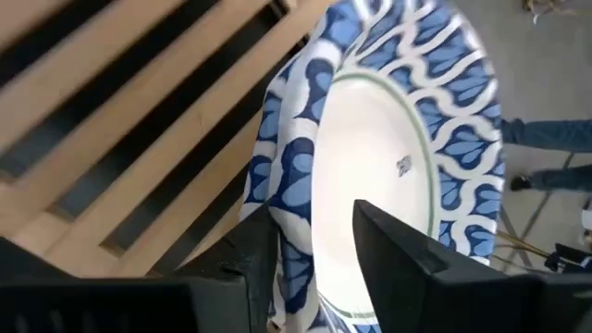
How far is the spot at (138, 102) from the spot at (241, 135), in centimetres? Leave out the unit.
5.3

How far is the spot at (81, 261) from the spot at (272, 175), in centimetres? Leave out the unit.
10.9

How far is the spot at (501, 43) from the spot at (215, 20), in centimetres? Leave out the unit.
251.1

If I'm looking through this camera, how far away is the spot at (77, 94), in centimetres? Leave out the unit.
13.4

What's the distance to the spot at (272, 175) from the camera position, in centimetres? Leave out the unit.
9.9

